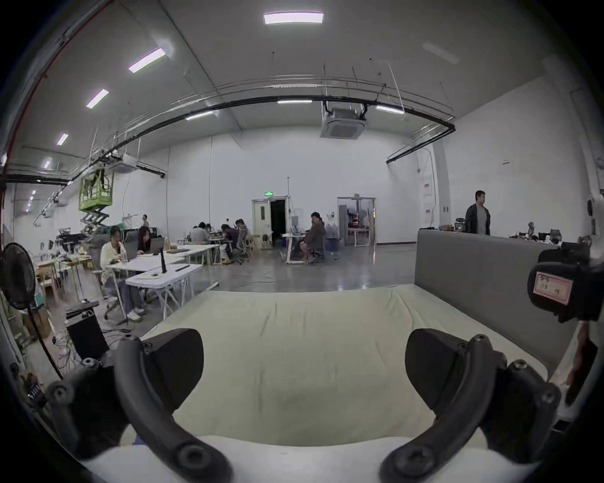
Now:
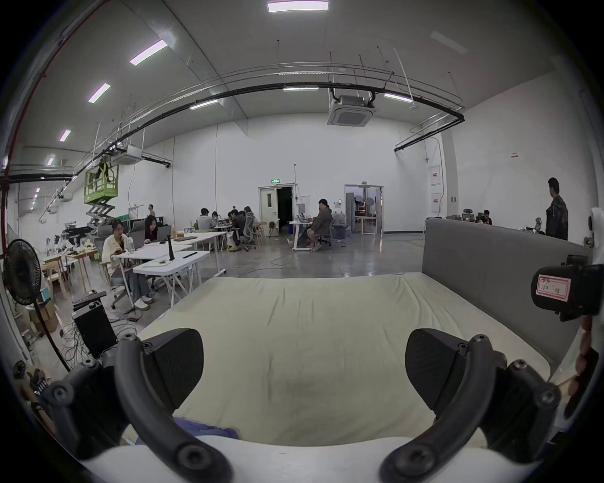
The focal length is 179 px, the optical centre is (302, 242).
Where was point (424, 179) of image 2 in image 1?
[417, 190]
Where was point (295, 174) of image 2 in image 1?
[288, 187]
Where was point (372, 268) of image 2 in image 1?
[366, 280]
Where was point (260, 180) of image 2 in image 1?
[253, 192]
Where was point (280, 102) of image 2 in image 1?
[274, 115]
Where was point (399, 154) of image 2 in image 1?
[391, 165]
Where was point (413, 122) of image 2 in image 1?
[404, 134]
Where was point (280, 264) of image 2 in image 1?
[272, 277]
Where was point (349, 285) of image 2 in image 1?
[342, 299]
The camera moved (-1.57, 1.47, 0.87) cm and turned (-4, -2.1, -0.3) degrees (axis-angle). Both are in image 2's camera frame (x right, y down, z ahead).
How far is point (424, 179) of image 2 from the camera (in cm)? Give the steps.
In image 1: (417, 190)
Lens distortion: too large to triangulate
Estimated depth ≈ 655.0 cm
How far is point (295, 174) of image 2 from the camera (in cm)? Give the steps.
In image 1: (288, 187)
Lens distortion: small
Without the rotation = (288, 187) rotated by (4, 2.1, 0.3) degrees = (295, 173)
Shift in y = 173 - 174 = -1 px, too small to triangulate
Estimated depth ≈ 680.0 cm
